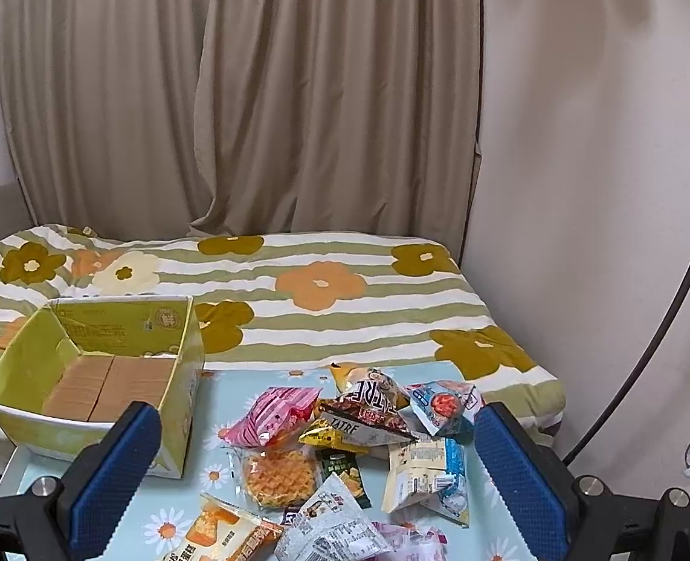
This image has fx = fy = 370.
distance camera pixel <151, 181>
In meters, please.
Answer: 1.465 meters
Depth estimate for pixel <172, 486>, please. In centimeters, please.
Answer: 38.1 centimeters
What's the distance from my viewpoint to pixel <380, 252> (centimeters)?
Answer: 136.4 centimeters
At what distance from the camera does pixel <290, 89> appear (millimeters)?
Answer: 1382 millimeters
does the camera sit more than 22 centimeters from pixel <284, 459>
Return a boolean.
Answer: true
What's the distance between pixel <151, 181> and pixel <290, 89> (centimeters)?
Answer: 73.0 centimeters
